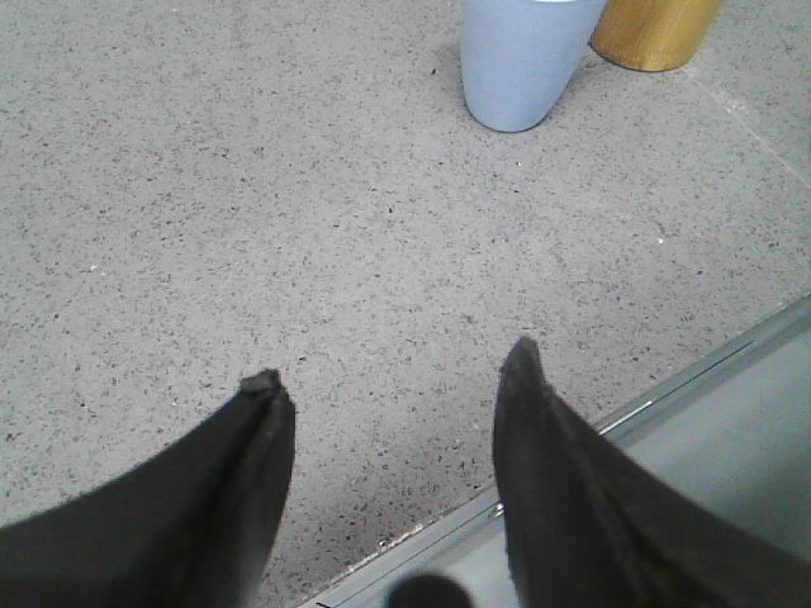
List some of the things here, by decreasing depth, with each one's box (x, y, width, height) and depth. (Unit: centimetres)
1. golden brown cup: [591, 0, 130, 72]; 40.4 cm
2. light blue cup: [461, 0, 145, 132]; 33.1 cm

